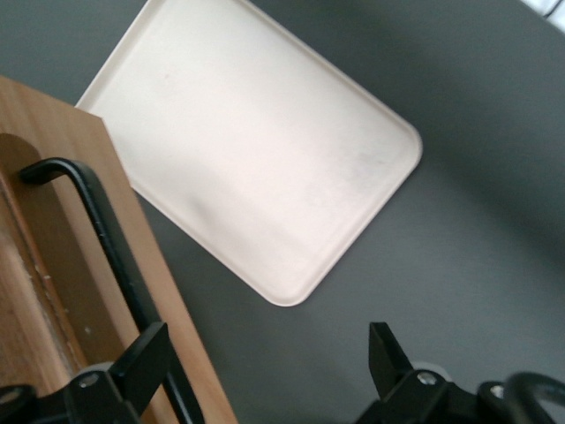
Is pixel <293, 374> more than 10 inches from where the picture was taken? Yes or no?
yes

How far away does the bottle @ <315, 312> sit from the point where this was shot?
There isn't a bottle in this view.

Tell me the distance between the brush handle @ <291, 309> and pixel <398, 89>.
The camera can't see the brush handle from here.

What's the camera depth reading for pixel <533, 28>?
around 14.9 inches

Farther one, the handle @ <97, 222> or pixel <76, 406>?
the handle @ <97, 222>

